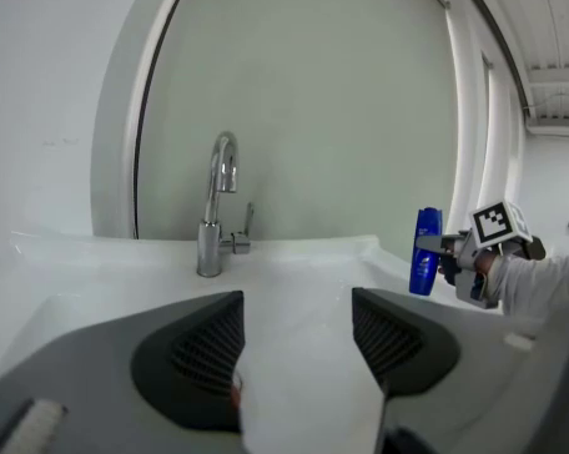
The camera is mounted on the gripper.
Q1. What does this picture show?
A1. A wide-angle view past two dark gripper fingers shows a white basin with a chrome tap, and another gripper holding a blue bottle on the right.

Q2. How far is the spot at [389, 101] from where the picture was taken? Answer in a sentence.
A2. The depth is 60.9 cm.

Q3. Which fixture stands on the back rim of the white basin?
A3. A chrome tap stands on the back rim of the basin.

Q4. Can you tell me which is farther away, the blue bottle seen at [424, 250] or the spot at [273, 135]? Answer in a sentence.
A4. It would be the spot at [273, 135].

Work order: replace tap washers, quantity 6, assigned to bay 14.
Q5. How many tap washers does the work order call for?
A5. The work order calls for 6 tap washers.

